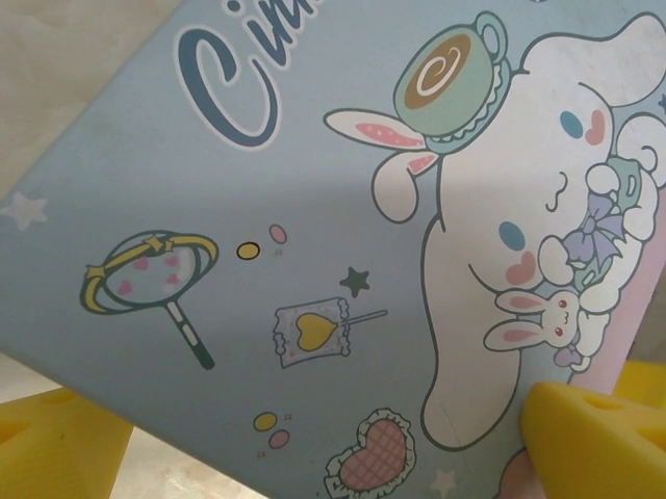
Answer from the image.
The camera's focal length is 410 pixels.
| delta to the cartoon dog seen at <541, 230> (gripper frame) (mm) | 49 to the right; 35 up; 19 forward |
